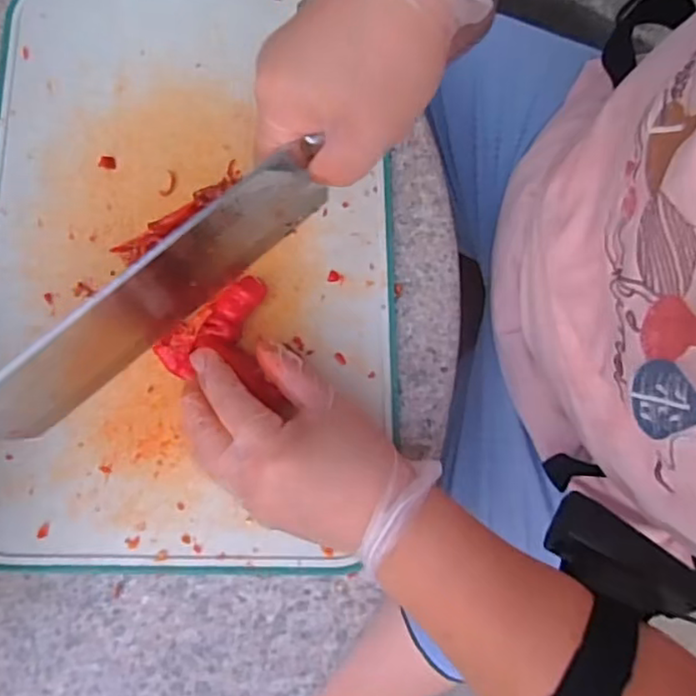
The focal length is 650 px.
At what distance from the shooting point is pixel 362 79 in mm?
256

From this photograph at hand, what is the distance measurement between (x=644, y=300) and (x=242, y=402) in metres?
0.195

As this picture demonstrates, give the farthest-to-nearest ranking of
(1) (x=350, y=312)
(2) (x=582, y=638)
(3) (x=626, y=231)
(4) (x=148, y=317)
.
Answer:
(1) (x=350, y=312) → (4) (x=148, y=317) → (2) (x=582, y=638) → (3) (x=626, y=231)

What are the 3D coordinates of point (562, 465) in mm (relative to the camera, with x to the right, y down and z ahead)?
(141, 74, 466)

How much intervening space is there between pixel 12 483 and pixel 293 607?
184 mm

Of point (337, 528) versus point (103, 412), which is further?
point (103, 412)

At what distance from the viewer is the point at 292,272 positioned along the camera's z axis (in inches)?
16.42

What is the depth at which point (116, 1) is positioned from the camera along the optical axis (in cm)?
42.4

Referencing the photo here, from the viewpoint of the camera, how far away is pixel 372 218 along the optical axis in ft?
1.389

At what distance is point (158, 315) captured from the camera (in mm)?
381

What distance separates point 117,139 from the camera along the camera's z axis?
417mm

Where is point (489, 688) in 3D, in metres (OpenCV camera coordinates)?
(0.061, 0.150, 0.324)

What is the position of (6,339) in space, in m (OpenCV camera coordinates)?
(-0.219, -0.006, 0.397)

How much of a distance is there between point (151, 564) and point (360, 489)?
0.147 meters

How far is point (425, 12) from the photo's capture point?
0.241 meters

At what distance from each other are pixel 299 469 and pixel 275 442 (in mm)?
18

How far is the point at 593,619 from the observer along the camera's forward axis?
335 mm

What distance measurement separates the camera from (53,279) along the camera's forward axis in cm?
40.3

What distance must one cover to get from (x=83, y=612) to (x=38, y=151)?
0.965 feet

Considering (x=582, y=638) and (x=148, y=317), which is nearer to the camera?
(x=582, y=638)

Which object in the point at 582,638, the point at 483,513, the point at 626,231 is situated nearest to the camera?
the point at 626,231

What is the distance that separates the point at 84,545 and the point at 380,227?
0.876ft

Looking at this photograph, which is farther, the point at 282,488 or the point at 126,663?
the point at 126,663
